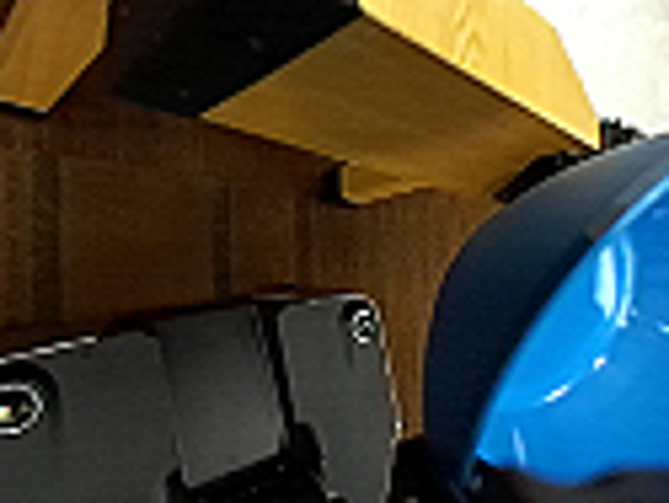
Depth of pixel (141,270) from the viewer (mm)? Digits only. 921
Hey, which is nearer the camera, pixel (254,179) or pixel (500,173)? pixel (500,173)
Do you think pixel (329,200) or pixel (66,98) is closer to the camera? pixel (66,98)
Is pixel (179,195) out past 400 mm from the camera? yes
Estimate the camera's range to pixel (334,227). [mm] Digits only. 1236
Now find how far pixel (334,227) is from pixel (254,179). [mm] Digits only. 251
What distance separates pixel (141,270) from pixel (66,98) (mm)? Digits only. 326
